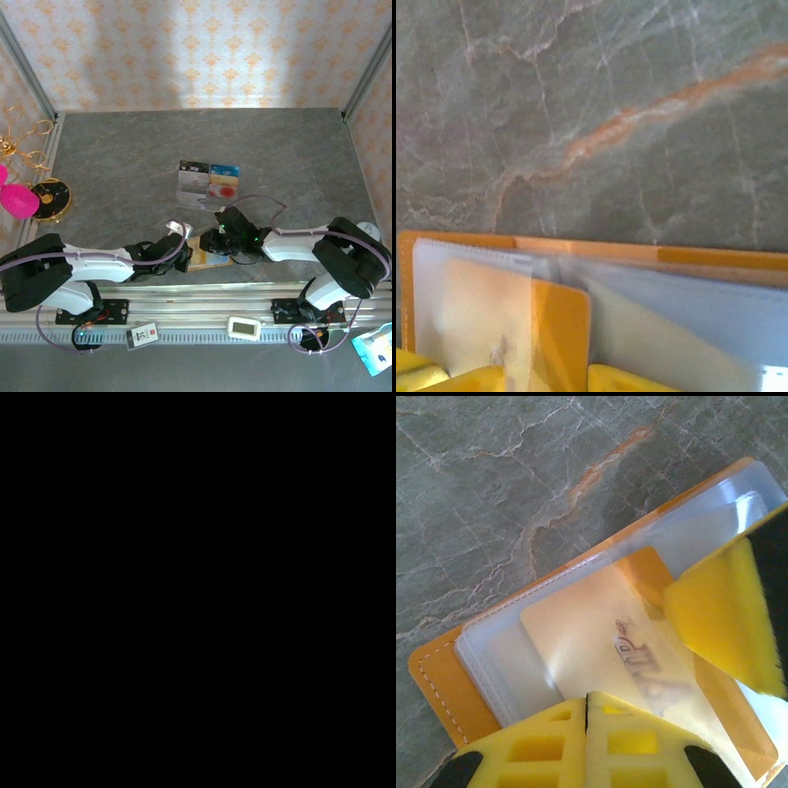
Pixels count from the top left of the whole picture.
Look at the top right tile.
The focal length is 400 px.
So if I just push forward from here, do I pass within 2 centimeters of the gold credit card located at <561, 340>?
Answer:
yes
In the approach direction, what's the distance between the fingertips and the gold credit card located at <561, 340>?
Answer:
about 0.5 centimeters
